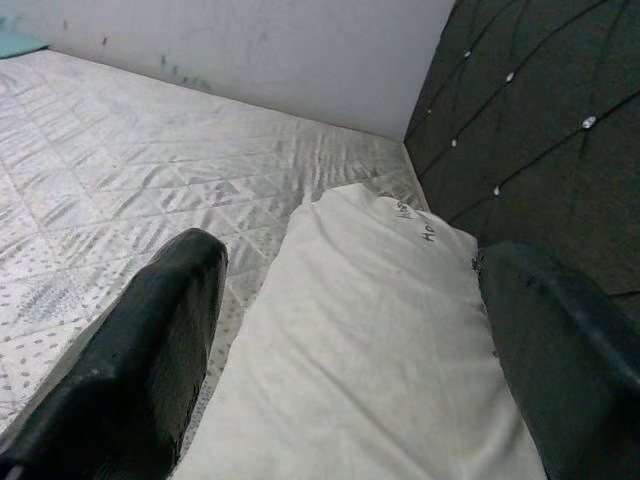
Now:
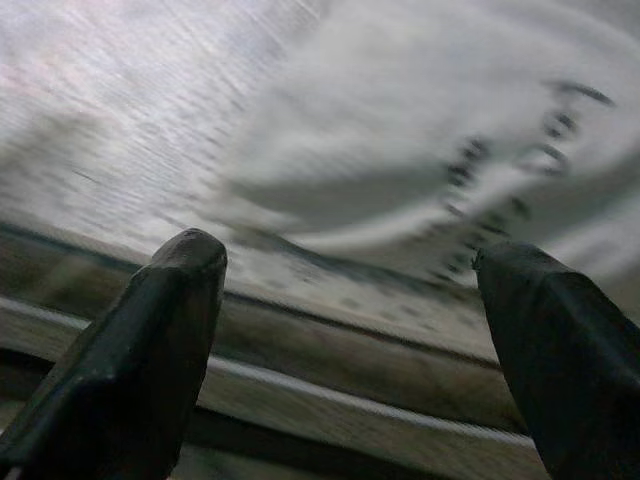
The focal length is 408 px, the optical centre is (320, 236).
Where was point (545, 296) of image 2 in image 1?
on the gripper
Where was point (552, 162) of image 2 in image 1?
out of view
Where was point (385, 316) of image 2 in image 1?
out of view
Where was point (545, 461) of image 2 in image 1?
on the gripper
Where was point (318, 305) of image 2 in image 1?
out of view
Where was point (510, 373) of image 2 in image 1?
on the gripper
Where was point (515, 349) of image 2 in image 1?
on the gripper
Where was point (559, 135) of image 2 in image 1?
out of view
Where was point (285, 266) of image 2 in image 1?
out of view
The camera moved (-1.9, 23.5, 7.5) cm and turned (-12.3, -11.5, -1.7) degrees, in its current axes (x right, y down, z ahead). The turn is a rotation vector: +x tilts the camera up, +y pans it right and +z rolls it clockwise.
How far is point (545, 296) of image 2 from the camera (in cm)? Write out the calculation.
Same point in image 1: it moves with the camera, so can't triangulate
Estimated depth ≈ 7.3 cm
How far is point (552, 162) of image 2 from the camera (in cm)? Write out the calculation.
Same point in image 1: out of view, so can't triangulate
Estimated depth ≈ 22.4 cm
